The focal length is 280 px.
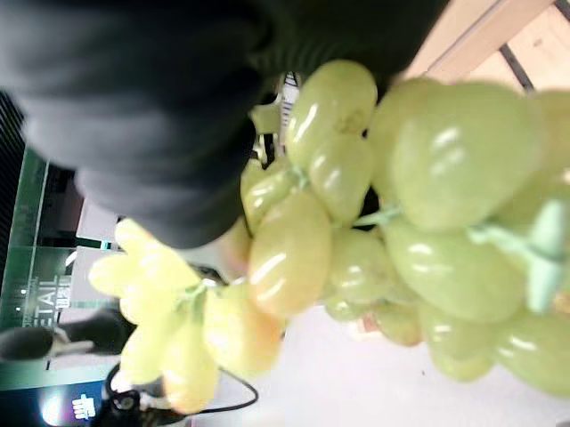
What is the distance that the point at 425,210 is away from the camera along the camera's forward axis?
0.072m

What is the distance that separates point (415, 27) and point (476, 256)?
0.199ft

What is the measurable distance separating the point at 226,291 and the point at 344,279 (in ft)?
0.134

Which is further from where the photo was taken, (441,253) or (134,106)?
(441,253)

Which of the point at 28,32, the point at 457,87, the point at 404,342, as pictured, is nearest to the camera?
the point at 28,32

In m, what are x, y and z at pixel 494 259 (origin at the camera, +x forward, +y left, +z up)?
(0.069, -0.055, -0.008)

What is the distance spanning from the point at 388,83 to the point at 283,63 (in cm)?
3.7

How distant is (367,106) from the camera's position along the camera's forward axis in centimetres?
8.2

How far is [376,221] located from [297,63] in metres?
0.050

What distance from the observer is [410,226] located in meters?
0.080

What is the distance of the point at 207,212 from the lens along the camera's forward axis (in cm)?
6.9

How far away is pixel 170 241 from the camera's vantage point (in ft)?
0.248

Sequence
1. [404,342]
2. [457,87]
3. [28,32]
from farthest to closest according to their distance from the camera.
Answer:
[404,342], [457,87], [28,32]

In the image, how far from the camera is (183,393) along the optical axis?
12.6 centimetres

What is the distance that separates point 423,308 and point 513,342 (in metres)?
0.023

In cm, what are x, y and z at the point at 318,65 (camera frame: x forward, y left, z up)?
(8.0, -1.3, 4.6)

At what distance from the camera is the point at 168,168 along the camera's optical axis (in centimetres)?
5.4

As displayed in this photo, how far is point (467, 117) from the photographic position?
0.061m

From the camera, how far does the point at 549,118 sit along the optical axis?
0.061m

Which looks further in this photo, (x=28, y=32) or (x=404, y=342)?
(x=404, y=342)

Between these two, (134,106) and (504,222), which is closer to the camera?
(134,106)

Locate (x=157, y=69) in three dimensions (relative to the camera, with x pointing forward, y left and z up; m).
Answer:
(0.043, 0.018, 0.024)

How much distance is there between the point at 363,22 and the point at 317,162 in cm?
3.5
